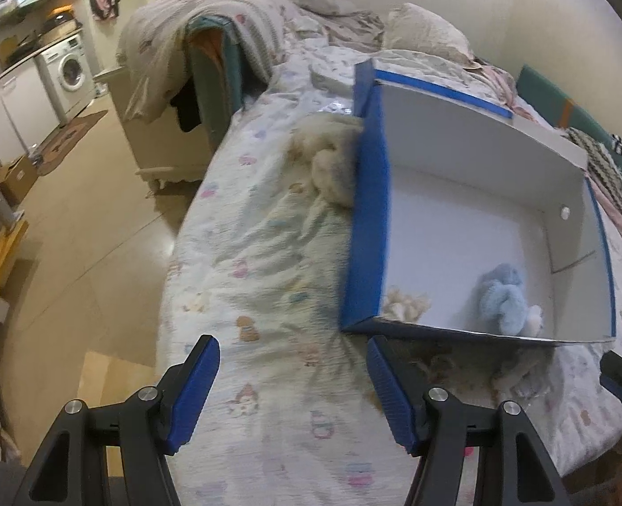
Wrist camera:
Query: So which is further, the light blue plush seen at <502, 295> or the blanket-draped chair seen at <206, 74>?
Result: blanket-draped chair
Query: How much distance separates the camera from the cream plush seen at <331, 172>? Give it in cm. Number only.
Result: 31
Query: Estimate the distance from the camera to the cream scrunchie seen at <405, 304>. Give it in cm. Number only.
Result: 25
Query: Give the depth of the point at <183, 200> relative to the camera. Give it in cm. Number only.
Result: 99
Query: How far away from the viewer does the point at <387, 162> sit? Give it in cm. Number only.
Result: 20
Query: Please tell me the depth of the point at <194, 61> as seen from the camera. Give it in cm. Number only.
Result: 39
Query: whether the point at <232, 121> is farther from the viewer than the point at <291, 487>
Result: yes
